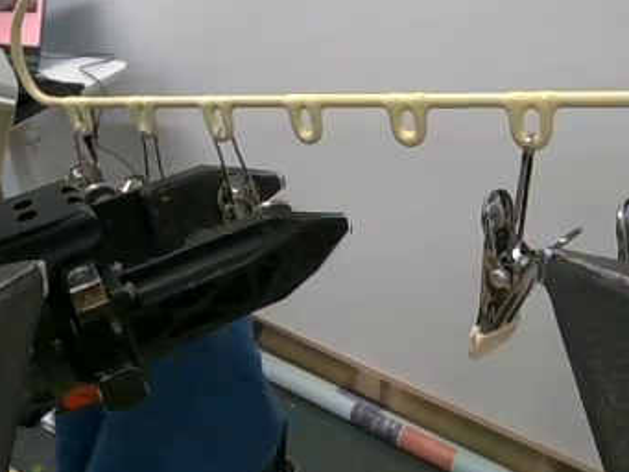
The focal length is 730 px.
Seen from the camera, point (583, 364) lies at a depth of 10.1 centimeters.
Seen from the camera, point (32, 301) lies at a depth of 9.8 centimeters.
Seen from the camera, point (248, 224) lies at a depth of 20.5 centimeters.
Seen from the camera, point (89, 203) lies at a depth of 21.5 centimeters.
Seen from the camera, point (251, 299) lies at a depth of 20.2 centimeters.
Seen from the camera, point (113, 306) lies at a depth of 17.9 centimeters.
